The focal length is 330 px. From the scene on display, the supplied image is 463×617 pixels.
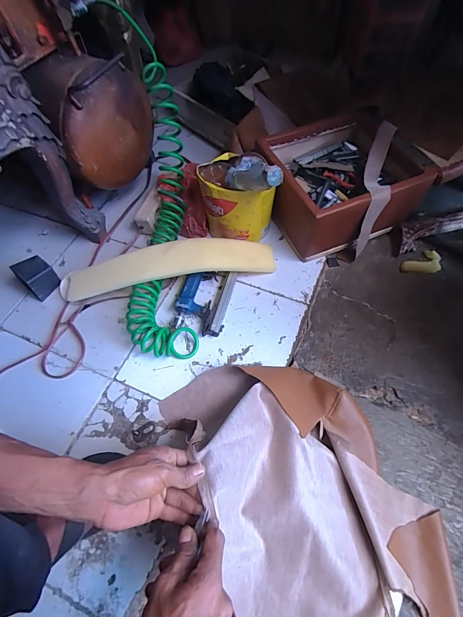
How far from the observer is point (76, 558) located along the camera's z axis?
1.582 ft

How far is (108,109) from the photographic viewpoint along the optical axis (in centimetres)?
60.7

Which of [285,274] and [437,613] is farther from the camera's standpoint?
[285,274]

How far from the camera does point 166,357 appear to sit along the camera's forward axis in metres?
0.64

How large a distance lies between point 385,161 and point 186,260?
49.4 cm

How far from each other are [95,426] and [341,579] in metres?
0.44

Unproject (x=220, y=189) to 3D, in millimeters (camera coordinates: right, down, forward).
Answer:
(-23, -234, 646)

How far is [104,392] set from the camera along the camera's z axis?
0.61 m

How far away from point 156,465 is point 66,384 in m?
0.34

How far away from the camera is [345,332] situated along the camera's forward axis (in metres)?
0.66

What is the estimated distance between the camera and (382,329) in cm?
65.1

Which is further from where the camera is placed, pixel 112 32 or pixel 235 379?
pixel 112 32

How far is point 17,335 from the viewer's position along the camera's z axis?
67.7 cm

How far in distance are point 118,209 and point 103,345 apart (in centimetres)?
38.8

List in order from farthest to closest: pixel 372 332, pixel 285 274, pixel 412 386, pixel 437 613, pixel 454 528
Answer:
1. pixel 285 274
2. pixel 372 332
3. pixel 412 386
4. pixel 454 528
5. pixel 437 613

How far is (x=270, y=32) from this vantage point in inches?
45.70

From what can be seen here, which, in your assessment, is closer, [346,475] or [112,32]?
[346,475]

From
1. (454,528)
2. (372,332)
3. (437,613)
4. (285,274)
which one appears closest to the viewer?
(437,613)

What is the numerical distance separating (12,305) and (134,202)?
0.38 meters

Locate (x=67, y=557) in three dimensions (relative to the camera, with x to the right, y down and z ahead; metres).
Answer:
(-0.241, 0.368, 0.481)

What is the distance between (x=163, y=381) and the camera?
618mm

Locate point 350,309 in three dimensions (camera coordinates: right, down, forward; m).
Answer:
(0.249, 0.003, 0.686)

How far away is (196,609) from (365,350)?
48.8cm
